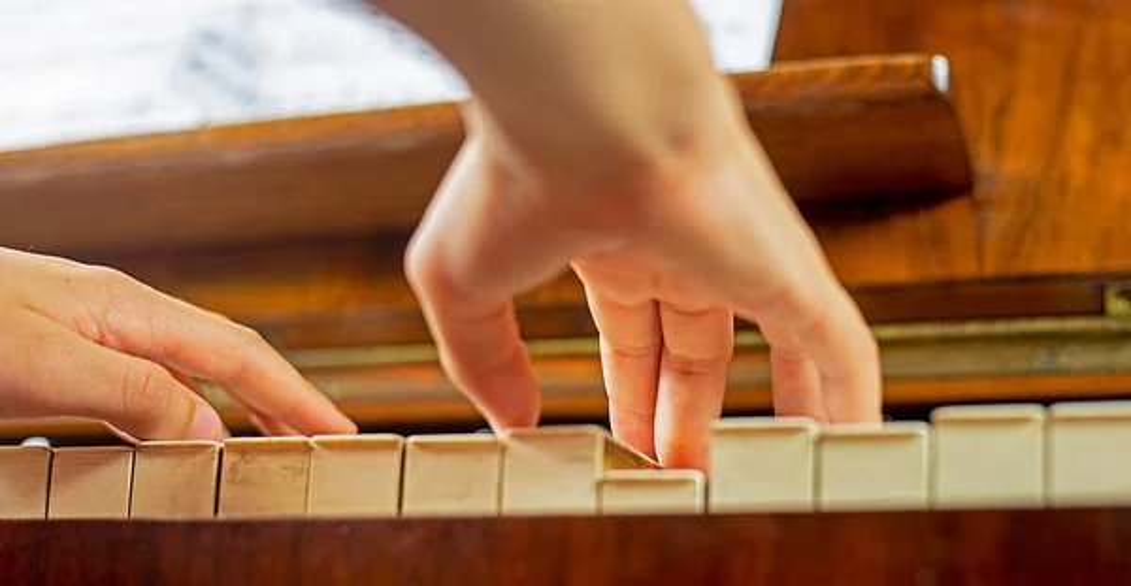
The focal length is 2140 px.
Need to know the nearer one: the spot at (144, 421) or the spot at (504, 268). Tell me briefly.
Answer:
Closer: the spot at (504, 268)
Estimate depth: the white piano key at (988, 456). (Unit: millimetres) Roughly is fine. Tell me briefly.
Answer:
450 mm or so.
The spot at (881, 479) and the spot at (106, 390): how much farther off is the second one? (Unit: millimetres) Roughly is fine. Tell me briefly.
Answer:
Approximately 124 mm.
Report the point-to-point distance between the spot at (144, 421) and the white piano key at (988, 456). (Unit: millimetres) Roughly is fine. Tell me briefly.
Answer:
Around 244 mm.
